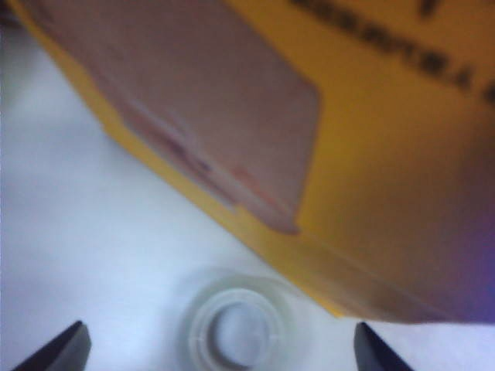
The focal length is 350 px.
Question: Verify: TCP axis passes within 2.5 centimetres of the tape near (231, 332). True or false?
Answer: false

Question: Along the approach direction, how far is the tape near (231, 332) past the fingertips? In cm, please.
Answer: 3.7 centimetres or so.

